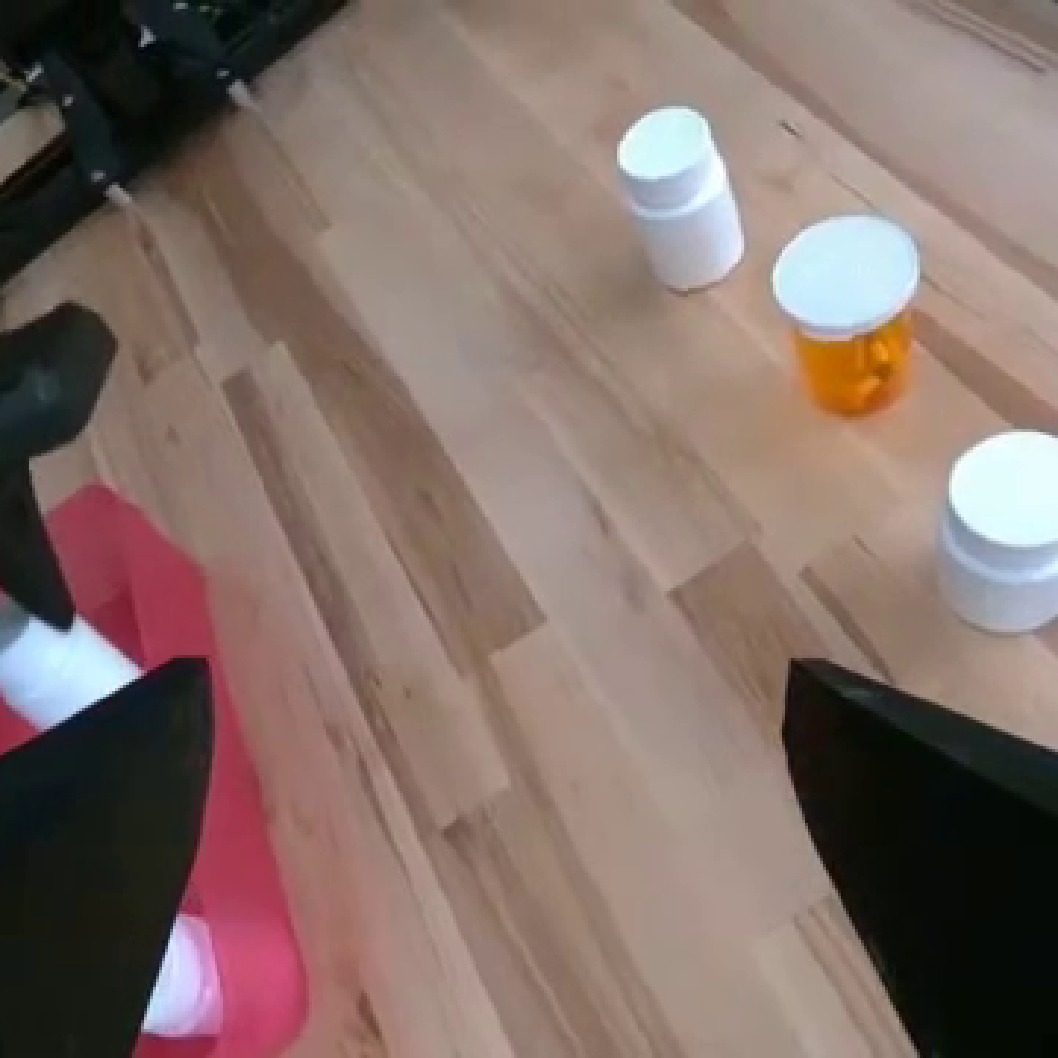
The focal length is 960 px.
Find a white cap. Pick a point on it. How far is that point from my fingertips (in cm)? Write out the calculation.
Where the fingertips would meet: at (514, 692), depth ≈ 10.9 cm
White cap: at (847, 274), depth ≈ 31.5 cm
Forward = object depth - fingertip depth = 31.5 - 10.9 = 20.6 cm
Right of the fingertips ≈ 13.1 cm
Down from the fingertips ≈ -10.3 cm
Straight-line distance = sqrt(forward^2 + right^2 + down^2) = sqrt(20.6^2 + 13.1^2 + (-10.3)^2) = 26.5 cm
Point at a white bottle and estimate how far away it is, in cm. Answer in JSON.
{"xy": [671, 163], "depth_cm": 36.2}
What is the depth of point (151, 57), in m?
0.619
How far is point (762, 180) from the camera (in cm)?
42.6
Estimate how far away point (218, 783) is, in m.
0.387
